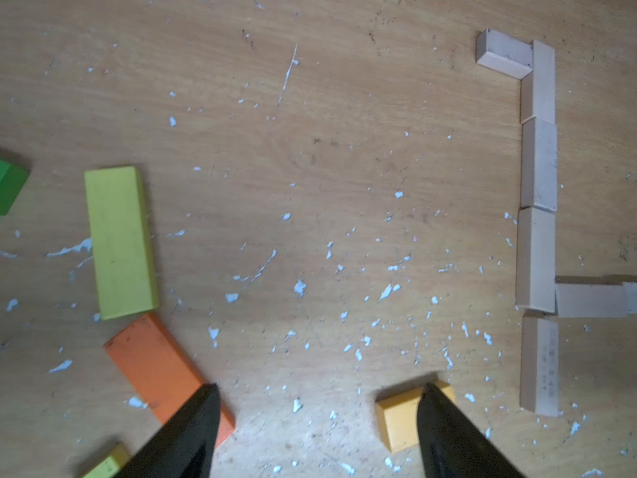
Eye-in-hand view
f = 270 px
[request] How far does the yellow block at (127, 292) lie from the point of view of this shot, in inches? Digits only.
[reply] 6.6
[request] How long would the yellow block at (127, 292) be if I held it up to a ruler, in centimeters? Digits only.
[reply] 8.8
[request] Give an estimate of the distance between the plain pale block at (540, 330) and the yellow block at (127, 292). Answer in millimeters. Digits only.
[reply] 327
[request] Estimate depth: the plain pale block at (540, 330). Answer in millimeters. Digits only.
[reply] 239
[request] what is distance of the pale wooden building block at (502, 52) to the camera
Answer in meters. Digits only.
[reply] 0.274
